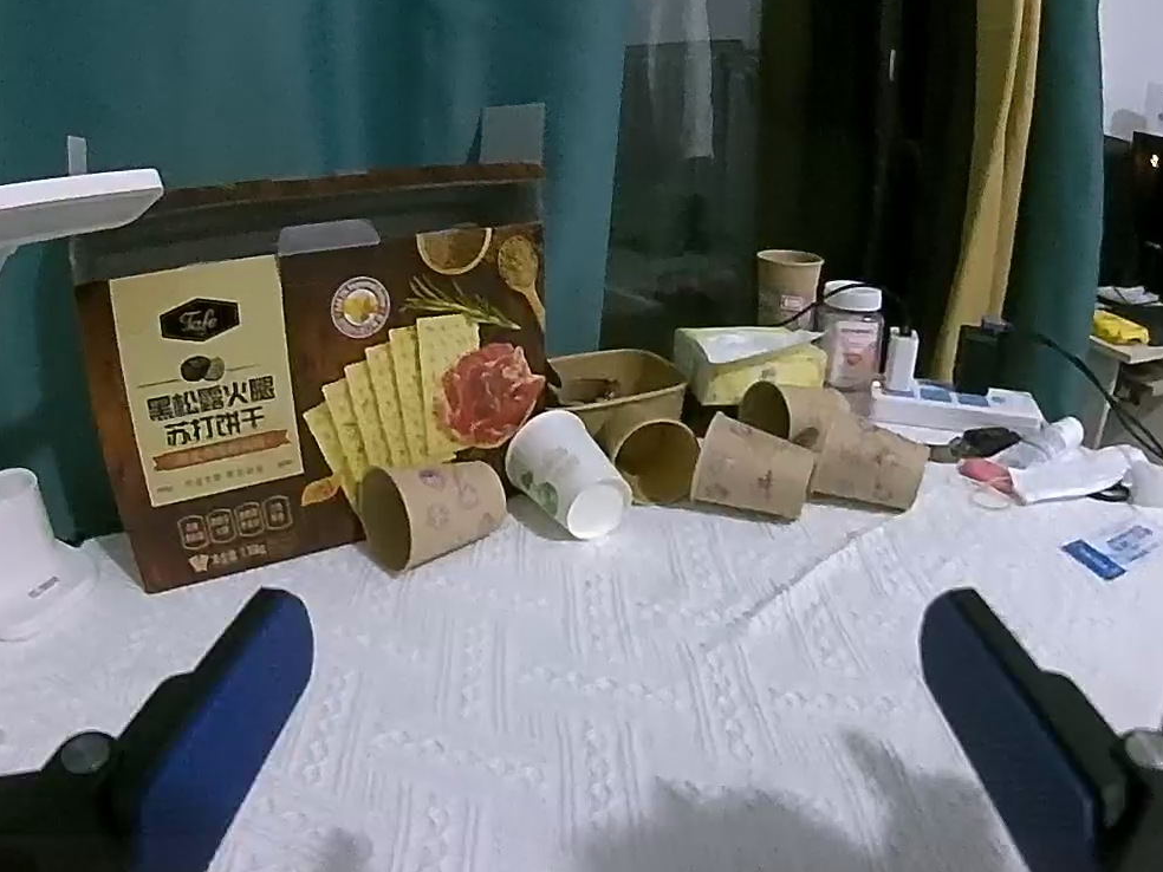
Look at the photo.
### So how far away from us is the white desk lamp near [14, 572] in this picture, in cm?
36.3 cm

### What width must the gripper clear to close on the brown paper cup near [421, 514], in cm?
6.0 cm

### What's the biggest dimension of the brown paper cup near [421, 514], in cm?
10.4 cm

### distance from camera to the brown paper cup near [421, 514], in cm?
45.6 cm

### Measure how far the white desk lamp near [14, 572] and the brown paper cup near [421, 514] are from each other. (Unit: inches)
12.1 in

